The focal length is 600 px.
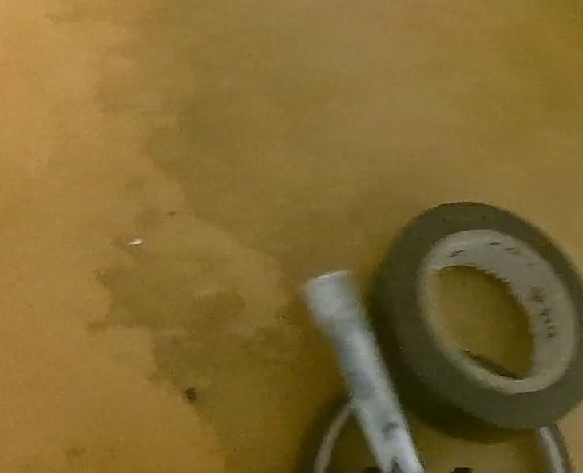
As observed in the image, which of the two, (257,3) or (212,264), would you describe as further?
(257,3)

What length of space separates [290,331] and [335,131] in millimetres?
70

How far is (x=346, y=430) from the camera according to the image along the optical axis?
6.31 inches

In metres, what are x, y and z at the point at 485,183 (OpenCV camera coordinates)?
(0.068, -0.020, 0.205)

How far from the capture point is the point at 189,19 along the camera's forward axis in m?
0.205

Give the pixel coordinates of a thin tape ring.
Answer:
[557, 455]

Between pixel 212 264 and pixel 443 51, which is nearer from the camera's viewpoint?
pixel 212 264

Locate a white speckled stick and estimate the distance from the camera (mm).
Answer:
[358, 359], 145 mm

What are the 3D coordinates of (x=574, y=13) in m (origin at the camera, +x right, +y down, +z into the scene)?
(0.130, -0.116, 0.254)

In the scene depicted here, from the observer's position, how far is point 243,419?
0.160 meters

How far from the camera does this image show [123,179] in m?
0.179

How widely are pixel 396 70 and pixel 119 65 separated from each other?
99 mm

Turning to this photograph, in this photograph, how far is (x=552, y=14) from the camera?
24.9cm

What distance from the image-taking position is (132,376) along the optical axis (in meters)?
0.159

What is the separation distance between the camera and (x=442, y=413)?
152mm

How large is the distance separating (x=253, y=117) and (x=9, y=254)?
88 mm

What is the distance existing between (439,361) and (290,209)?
67 mm

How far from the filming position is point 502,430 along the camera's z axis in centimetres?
14.4

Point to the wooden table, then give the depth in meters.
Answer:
(26, 215), 0.170 meters

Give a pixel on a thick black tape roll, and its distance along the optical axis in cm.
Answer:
[489,315], 18.6 cm

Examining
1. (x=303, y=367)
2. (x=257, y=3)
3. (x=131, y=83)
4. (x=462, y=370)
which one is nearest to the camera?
(x=462, y=370)
